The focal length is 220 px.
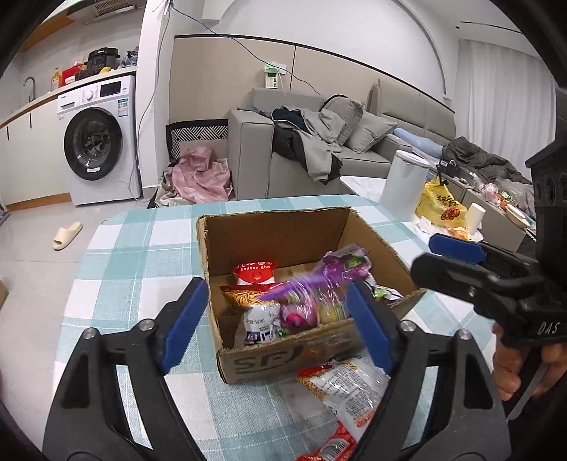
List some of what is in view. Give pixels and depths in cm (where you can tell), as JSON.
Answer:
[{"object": "white bin", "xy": [404, 181], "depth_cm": 83.8}, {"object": "checked tablecloth", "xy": [134, 255], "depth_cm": 39.6}, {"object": "purple candy bag", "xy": [319, 280]}, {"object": "noodle-stick packet", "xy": [255, 305]}, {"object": "washing machine", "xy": [99, 142], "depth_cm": 134.5}, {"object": "grey sofa", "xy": [255, 149], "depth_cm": 145.8}]

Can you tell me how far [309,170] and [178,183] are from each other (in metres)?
1.197

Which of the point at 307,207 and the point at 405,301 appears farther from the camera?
the point at 307,207

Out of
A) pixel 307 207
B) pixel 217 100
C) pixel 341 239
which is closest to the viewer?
pixel 341 239

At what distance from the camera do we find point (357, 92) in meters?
2.457

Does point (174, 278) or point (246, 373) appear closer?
point (246, 373)

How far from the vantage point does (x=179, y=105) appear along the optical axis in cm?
205.6

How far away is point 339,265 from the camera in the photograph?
25.8 cm

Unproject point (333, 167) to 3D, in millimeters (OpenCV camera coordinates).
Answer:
(487, -469, 1792)

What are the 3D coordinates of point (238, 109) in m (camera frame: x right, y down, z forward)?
(-0.413, -1.236, 2.135)

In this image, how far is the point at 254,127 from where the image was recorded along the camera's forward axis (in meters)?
1.361

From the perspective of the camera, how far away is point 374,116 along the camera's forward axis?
213.6cm

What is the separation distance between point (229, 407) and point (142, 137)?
1.999m

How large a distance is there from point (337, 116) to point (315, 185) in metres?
0.882

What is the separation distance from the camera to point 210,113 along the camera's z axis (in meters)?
2.216

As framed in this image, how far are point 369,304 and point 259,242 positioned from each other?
26.6 cm

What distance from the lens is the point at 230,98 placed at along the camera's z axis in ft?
7.137

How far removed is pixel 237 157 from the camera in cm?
155.6
